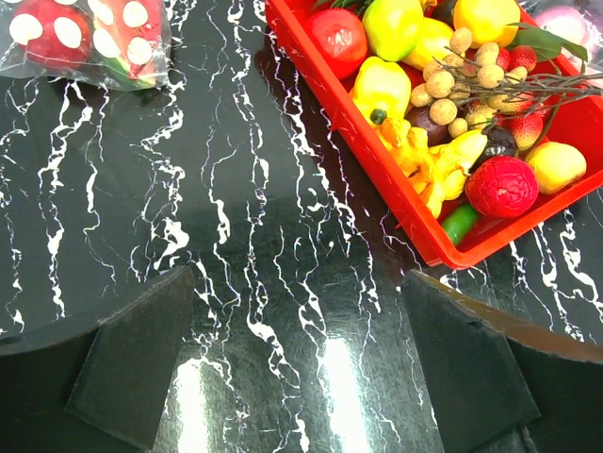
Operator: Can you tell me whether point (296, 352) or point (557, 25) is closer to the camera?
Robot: point (296, 352)
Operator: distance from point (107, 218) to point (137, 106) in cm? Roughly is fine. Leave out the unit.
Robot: 15
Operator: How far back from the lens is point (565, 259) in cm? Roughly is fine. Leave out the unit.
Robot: 45
